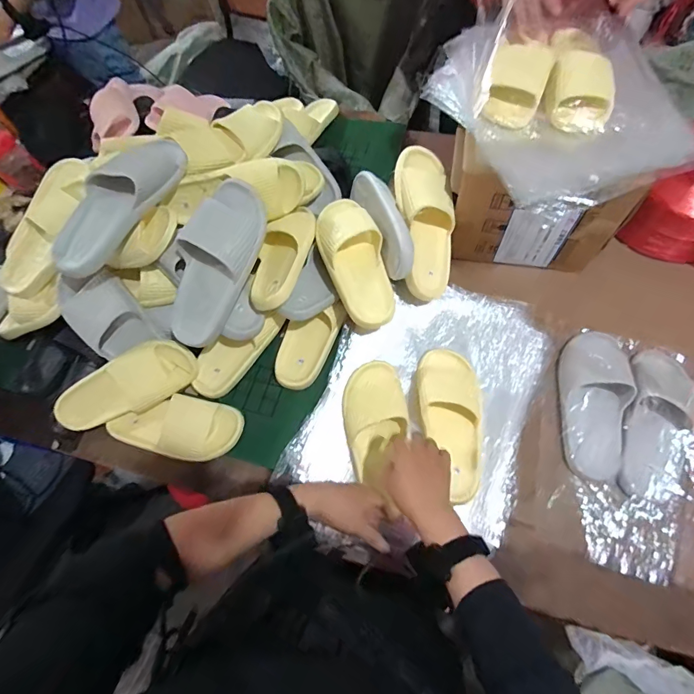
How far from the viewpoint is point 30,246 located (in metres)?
0.685

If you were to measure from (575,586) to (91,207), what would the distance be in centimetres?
91.7

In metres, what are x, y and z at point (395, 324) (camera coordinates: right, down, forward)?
(0.091, -0.043, 0.734)

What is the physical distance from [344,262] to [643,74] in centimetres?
56.7

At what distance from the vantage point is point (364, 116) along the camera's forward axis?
98.4 cm

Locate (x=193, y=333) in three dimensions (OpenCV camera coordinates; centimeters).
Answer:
(-24.3, -2.2, 63.8)

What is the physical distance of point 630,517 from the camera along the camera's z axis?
59.4 centimetres

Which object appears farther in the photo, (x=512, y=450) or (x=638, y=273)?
(x=638, y=273)

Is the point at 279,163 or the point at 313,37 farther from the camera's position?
the point at 313,37

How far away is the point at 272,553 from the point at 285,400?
290 millimetres

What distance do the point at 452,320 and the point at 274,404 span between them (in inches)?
14.18

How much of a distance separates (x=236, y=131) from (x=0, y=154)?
60.0 cm

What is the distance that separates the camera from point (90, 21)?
1.016m

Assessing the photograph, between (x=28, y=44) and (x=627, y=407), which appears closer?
(x=627, y=407)

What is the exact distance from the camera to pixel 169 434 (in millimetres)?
671

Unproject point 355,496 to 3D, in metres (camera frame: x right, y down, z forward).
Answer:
(0.013, 0.204, 0.555)

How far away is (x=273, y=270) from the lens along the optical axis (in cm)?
69.8

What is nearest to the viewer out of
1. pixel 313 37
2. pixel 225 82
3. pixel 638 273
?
pixel 638 273

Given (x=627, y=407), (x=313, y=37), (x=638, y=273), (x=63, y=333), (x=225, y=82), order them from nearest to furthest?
1. (x=627, y=407)
2. (x=63, y=333)
3. (x=638, y=273)
4. (x=313, y=37)
5. (x=225, y=82)

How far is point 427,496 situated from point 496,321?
1.189 feet

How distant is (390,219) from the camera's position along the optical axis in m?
0.659

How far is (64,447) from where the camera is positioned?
28.34 inches

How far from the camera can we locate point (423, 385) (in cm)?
64.9
